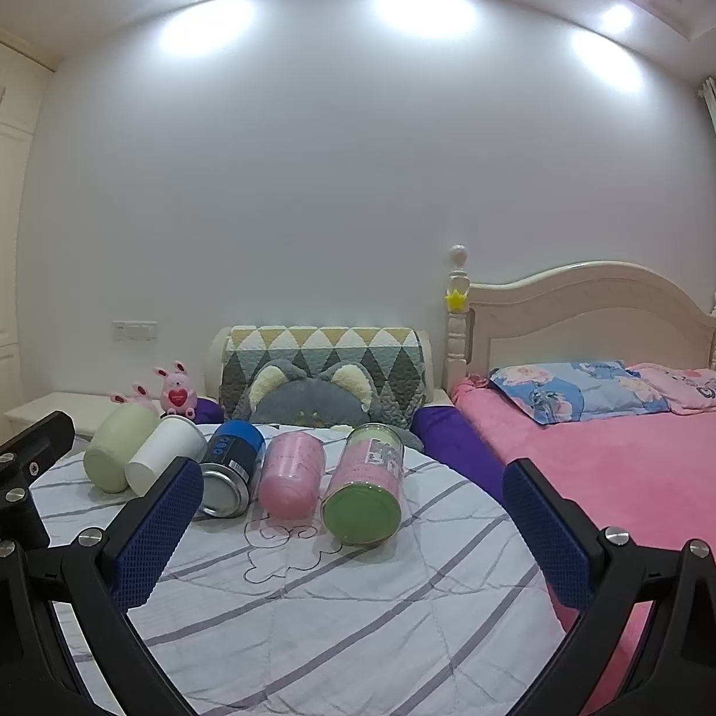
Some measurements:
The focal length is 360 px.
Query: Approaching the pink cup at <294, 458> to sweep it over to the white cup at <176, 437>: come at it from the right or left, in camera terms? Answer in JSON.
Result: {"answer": "right"}
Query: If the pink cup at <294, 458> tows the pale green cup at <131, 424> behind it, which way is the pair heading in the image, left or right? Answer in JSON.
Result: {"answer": "right"}
